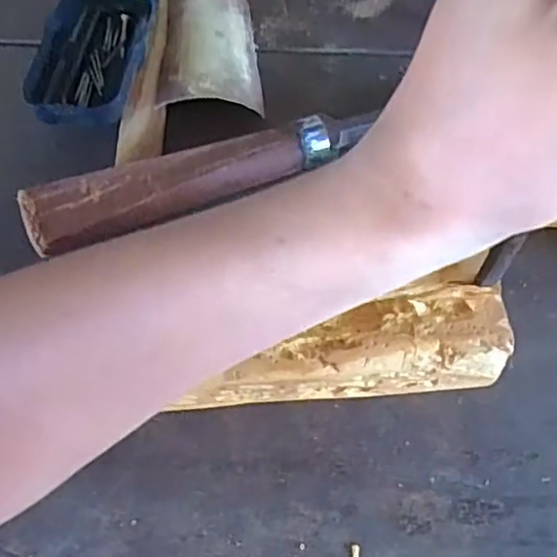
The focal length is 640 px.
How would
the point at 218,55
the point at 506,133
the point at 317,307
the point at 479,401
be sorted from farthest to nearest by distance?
the point at 218,55, the point at 479,401, the point at 317,307, the point at 506,133

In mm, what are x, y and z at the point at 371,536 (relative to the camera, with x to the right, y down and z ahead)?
(40, 110, 268)

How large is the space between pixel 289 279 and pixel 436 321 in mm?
115

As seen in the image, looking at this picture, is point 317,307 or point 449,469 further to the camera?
point 449,469

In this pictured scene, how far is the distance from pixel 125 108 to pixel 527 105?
0.263 m

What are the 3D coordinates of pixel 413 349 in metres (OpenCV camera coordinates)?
(0.056, 0.029, 0.265)

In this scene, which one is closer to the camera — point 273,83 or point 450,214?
point 450,214

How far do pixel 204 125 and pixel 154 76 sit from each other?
4.3cm

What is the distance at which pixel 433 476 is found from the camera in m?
0.279

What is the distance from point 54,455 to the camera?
0.686 feet

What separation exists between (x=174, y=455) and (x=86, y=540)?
4.9cm

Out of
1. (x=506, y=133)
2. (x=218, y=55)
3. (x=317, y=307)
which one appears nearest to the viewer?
(x=506, y=133)

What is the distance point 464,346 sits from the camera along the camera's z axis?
0.869 ft

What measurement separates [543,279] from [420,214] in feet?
0.612

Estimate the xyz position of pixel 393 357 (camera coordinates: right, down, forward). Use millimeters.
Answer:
(48, 33, 265)

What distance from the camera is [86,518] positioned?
0.270 m

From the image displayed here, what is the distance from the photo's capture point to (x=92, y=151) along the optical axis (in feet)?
1.164

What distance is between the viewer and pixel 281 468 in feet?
0.920

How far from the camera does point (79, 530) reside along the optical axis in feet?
0.881

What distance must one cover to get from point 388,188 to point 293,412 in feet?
0.506

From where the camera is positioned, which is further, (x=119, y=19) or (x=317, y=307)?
(x=119, y=19)

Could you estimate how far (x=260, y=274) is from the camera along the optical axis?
0.573 ft

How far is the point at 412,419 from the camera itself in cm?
29.0
